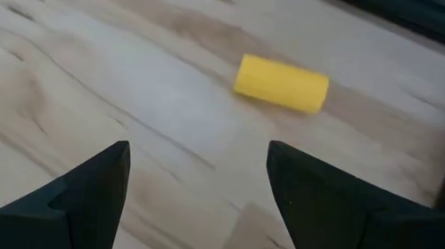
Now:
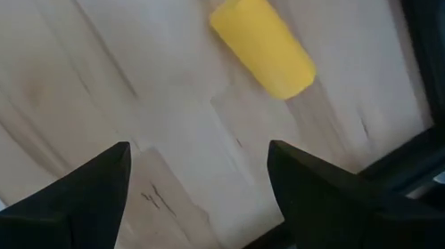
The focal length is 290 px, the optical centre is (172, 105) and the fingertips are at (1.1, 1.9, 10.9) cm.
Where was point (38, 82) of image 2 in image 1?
[144, 187]
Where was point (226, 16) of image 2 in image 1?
[240, 80]
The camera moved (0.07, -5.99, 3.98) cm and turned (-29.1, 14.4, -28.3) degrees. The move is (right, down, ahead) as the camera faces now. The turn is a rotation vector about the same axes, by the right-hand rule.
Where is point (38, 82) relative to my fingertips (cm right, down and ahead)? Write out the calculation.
Match in image 1: (144, 187)
Lens distortion: small
Without the rotation = (144, 187) rotated by (29.1, -14.4, 28.3) degrees = (67, -2)
Shift in y = -2 − 82 = -84 px
Pixels from centre = -2 − 105 = -107 px
Depth = (focal length × move down − pixels from centre × move ahead) ÷ shift = (290 × (-5.99) − (-107) × 3.98) ÷ (-84) = (-1737.1 − (-425.86)) ÷ (-84) = -1311.24 ÷ (-84) = 15.6 cm
Right of the camera = (x − centre x) × depth ÷ focal length = (38 − 172) × 15.6 ÷ 290 = -7.2 cm
Down from the camera = (y − centre y) × depth ÷ focal length = (82 − 105) × 15.6 ÷ 290 = -1.2 cm
Offset = (right, down, depth) − fingertips = (-7.2, -1.2, 15.6) − (1.1, 1.9, 10.9) = (-8.3, -3.1, 4.7) cm
Between the fingers? no
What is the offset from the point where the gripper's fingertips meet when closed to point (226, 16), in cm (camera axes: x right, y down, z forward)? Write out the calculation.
Match in image 1: (240, 80)
Lens distortion: small
Without the rotation = (240, 80) rotated by (29.1, -14.4, 28.3) degrees = (216, -56)
Shift in y = -56 − 16 = -72 px
Pixels from centre = -56 − 105 = -161 px
Depth = (focal length × move down − pixels from centre × move ahead) ÷ shift = (290 × (-5.99) − (-161) × 3.98) ÷ (-72) = (-1737.1 − (-640.78)) ÷ (-72) = -1096.32 ÷ (-72) = 15.2 cm
Right of the camera = (x − centre x) × depth ÷ focal length = (226 − 172) × 15.2 ÷ 290 = 2.8 cm
Down from the camera = (y − centre y) × depth ÷ focal length = (16 − 105) × 15.2 ÷ 290 = -4.7 cm
Offset = (right, down, depth) − fingertips = (2.8, -4.7, 15.2) − (1.1, 1.9, 10.9) = (1.7, -6.6, 4.3) cm
Between the fingers? no
